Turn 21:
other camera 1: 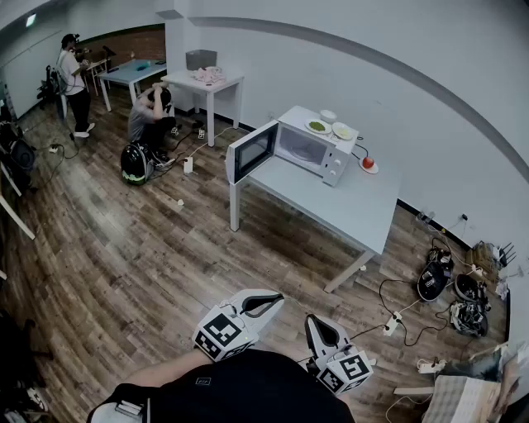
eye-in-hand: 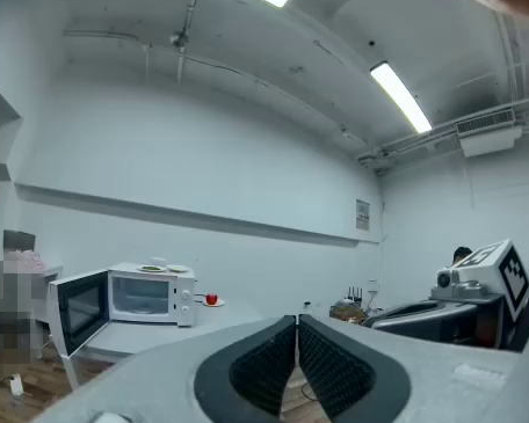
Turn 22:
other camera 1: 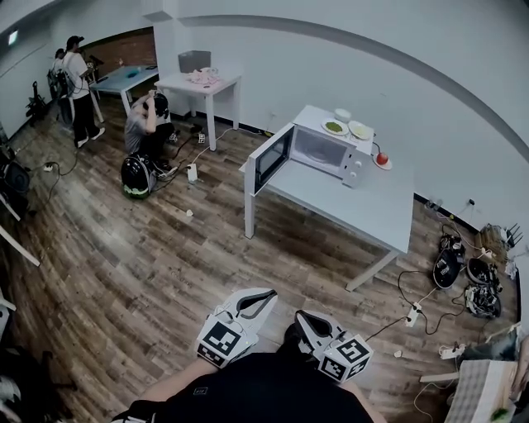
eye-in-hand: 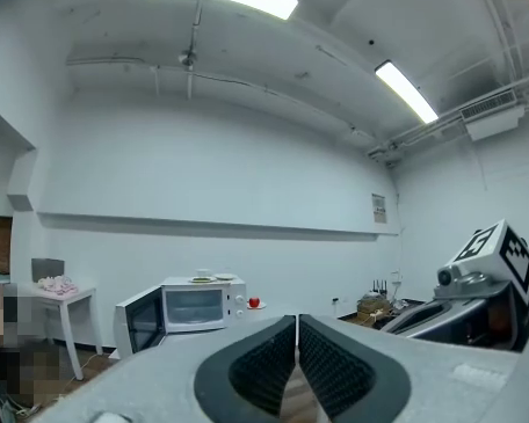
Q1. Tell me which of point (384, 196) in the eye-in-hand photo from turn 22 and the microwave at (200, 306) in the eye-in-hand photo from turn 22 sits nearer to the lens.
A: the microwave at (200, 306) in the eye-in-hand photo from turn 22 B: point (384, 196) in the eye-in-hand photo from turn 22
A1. A

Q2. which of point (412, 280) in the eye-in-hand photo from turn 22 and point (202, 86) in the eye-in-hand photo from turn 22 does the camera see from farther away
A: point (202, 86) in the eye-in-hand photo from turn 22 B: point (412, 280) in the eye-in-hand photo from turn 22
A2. B

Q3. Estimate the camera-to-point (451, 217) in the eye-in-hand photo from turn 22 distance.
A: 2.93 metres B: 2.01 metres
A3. B

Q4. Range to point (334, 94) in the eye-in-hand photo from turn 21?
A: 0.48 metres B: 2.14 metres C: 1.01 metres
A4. B

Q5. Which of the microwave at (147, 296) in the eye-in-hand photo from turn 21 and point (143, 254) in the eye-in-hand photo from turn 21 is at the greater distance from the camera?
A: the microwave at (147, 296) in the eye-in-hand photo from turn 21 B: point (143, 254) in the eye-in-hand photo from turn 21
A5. B

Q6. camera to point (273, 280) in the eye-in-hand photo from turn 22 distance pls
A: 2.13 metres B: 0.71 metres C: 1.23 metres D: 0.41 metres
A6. A

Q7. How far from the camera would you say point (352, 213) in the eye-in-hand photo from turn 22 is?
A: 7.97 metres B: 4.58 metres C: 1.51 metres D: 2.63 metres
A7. D

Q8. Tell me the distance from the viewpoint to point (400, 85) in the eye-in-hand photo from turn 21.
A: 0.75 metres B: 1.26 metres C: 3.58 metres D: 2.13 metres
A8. B

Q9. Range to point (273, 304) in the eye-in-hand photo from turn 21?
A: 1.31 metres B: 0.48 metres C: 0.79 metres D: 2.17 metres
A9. D

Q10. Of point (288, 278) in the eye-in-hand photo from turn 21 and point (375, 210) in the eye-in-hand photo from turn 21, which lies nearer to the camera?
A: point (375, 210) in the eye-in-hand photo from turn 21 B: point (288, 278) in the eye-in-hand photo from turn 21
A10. B

